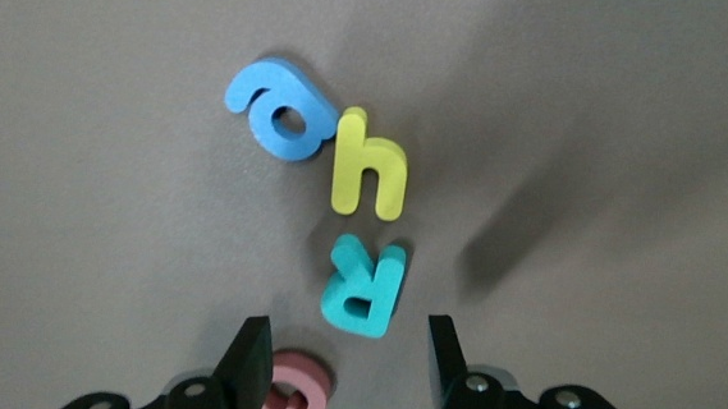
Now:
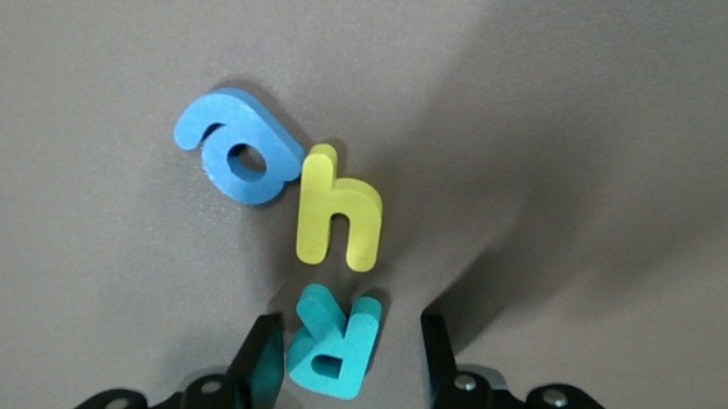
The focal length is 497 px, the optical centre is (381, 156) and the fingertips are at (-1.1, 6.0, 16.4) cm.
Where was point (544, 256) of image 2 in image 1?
[555, 208]
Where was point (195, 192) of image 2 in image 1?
[241, 151]
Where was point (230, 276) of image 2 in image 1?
[271, 228]
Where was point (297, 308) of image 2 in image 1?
[331, 256]
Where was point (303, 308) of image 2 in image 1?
[337, 256]
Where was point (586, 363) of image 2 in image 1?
[600, 307]
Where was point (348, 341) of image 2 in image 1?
[376, 285]
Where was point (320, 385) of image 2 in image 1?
[351, 325]
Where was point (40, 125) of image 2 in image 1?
[105, 94]
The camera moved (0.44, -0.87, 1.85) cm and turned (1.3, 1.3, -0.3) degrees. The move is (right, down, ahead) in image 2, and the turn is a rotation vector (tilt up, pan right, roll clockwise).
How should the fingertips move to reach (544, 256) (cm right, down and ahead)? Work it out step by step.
In image 1: (555, 208)
Lens distortion: small
Corrected for the turn = (555, 208) rotated by (-1.3, -1.3, 0.3) degrees = (543, 220)
Parallax in y = 220 − 256 = -36 px
Pixels from centre = 220 − 156 = 64 px
Depth = (focal length × move down − pixels from centre × move ahead) / parallax = (497 × (-0.87) − 64 × 1.85) / (-36) = (-432.39 − 118.4) / (-36) = -550.79 / (-36) = 15.3 cm
Right of the camera = (x − centre x) × depth / focal length = (544 − 381) × 15.3 / 497 = 5.0 cm
Down from the camera = (y − centre y) × depth / focal length = (256 − 156) × 15.3 / 497 = 3.1 cm
From the fingertips = (right, down, depth) − fingertips = (5.0, 3.1, 15.3) − (-1.1, 6.0, 16.4) = (6.1, -2.9, -1.1) cm
Between the fingers? no
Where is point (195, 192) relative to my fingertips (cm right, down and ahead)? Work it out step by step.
In image 1: (241, 151)
Lens distortion: small
Corrected for the turn = (241, 151) rotated by (-1.3, -1.3, 0.3) degrees = (229, 162)
Parallax in x = 229 − 195 = 34 px
Pixels from centre = 229 − 381 = -152 px
Depth = (focal length × move right − pixels from centre × move ahead) / parallax = (497 × 0.44 − (-152) × 1.85) / 34 = (218.68 − (-281.2)) / 34 = 499.88 / 34 = 14.7 cm
Right of the camera = (x − centre x) × depth / focal length = (195 − 381) × 14.7 / 497 = -5.5 cm
Down from the camera = (y − centre y) × depth / focal length = (192 − 156) × 14.7 / 497 = 1.1 cm
From the fingertips = (right, down, depth) − fingertips = (-5.5, 1.1, 14.7) − (-1.1, 6.0, 16.4) = (-4.4, -4.9, -1.7) cm
Between the fingers? no
